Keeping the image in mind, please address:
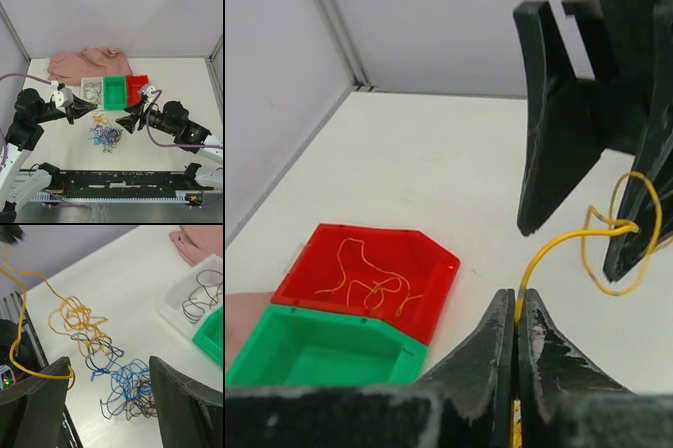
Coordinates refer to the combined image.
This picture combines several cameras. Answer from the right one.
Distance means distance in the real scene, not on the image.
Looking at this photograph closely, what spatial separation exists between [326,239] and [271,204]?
0.226 m

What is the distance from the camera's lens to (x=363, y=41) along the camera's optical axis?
38.46 inches

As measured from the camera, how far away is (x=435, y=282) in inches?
22.54

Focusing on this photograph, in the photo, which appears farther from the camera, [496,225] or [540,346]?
[496,225]

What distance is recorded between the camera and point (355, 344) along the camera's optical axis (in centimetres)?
56.0

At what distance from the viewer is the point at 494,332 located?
0.103 m

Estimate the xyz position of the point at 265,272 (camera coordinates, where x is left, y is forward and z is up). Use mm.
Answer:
(254, 717, -69)

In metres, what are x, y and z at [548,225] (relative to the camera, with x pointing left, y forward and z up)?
(-0.136, 0.637, -0.003)

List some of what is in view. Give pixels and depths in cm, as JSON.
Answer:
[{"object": "red bin", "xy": [423, 264], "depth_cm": 61.3}]

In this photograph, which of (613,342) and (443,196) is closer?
(613,342)

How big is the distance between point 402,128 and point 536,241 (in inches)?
14.30

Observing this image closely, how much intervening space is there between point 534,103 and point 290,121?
0.731 m

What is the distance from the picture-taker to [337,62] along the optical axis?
99.3 centimetres

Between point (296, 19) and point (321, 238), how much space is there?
469 millimetres

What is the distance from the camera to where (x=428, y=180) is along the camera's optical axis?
2.495ft

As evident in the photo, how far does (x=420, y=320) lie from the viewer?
1.774 ft

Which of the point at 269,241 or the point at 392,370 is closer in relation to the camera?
the point at 392,370

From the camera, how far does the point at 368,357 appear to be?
57.6 cm
